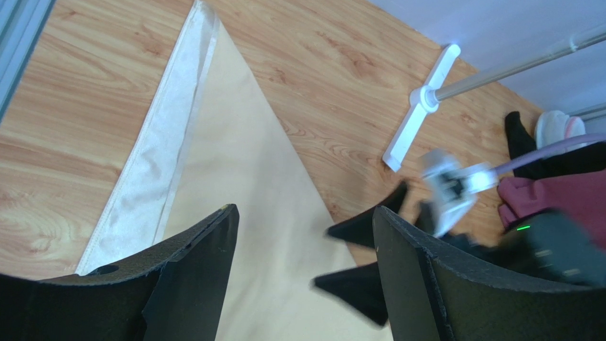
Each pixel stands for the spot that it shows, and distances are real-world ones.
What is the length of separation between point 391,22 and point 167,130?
1.639ft

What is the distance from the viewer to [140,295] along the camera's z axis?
0.062 m

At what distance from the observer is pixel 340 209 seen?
0.495 meters

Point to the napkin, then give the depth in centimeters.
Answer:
(241, 185), 42.6 centimeters

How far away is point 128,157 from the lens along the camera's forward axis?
1.213 feet

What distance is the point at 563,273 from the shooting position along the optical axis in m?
0.218

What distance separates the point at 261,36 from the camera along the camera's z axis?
48.6 cm

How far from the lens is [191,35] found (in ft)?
1.418

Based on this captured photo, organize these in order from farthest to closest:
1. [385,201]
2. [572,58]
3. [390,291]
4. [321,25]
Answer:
[572,58]
[321,25]
[385,201]
[390,291]

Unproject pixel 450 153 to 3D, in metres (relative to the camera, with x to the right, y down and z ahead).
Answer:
(0.313, -0.036, 0.649)

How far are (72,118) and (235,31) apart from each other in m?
0.249

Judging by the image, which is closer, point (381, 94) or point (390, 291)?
point (390, 291)

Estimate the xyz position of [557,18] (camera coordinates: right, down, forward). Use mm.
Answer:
(490, -293, 588)

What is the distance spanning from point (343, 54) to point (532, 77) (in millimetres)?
537

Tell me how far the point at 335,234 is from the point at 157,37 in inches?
13.78

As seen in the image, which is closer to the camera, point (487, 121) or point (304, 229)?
point (304, 229)

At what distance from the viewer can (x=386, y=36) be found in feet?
2.039

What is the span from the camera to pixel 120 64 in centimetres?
38.4
